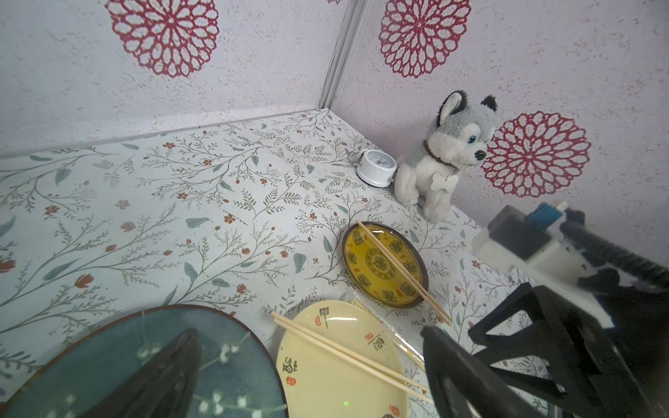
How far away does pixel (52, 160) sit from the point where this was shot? approx. 33.7 centimeters
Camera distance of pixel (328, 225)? approx. 41.6 centimeters
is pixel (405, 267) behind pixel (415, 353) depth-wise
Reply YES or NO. YES
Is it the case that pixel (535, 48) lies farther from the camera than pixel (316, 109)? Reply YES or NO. NO
